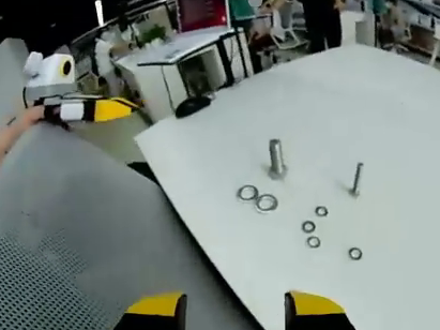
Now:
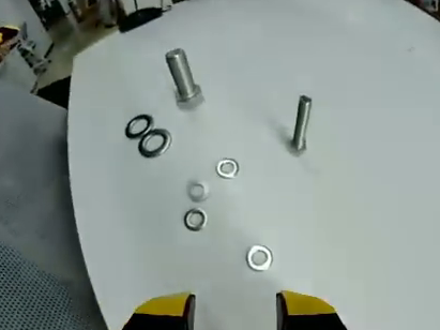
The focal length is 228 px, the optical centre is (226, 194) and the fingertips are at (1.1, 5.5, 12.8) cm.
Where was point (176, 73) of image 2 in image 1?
[273, 157]
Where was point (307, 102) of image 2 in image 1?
[361, 166]
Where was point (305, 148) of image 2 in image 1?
[359, 192]
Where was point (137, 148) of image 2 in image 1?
[252, 207]
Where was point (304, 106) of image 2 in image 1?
[360, 169]
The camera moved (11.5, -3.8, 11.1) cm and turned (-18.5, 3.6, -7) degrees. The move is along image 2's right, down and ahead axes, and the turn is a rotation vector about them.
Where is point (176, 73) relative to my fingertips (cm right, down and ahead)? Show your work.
Same point in image 1: (273, 157)
Lens distortion: too large to triangulate
Depth ≈ 19.4 cm
Right of the camera ≈ -4.8 cm
Down from the camera ≈ -11.7 cm
Offset = (right, down, depth) - fingertips = (-4.8, -11.7, 19.4) - (1.1, 5.5, 12.8) = (-5.9, -17.2, 6.6) cm
Between the fingers? no
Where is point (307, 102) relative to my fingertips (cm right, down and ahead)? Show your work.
Same point in image 1: (361, 166)
Lens distortion: too large to triangulate
Depth ≈ 13.9 cm
Right of the camera ≈ 5.6 cm
Down from the camera ≈ -6.3 cm
Offset = (right, down, depth) - fingertips = (5.6, -6.3, 13.9) - (1.1, 5.5, 12.8) = (4.5, -11.8, 1.1) cm
Between the fingers? no
